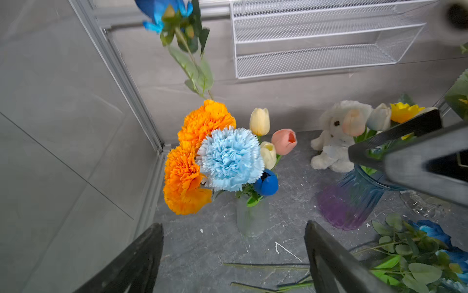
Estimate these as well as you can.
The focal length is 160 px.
- Going by the picture, should the plush dog be shifted right or left to make it more off-centre?
= right
- Reading the scene right to left like a line of text, which comes first, the plush dog or the blue bloom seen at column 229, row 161?
= the plush dog
- Suppose a radar at the camera lens pinged once. Would the echo off the blue bloom arrive after the echo off the plush dog?
= no
- Flicking between left and right images of a stereo camera here, which would appear to jump more: the blue bloom or the plush dog?
= the blue bloom
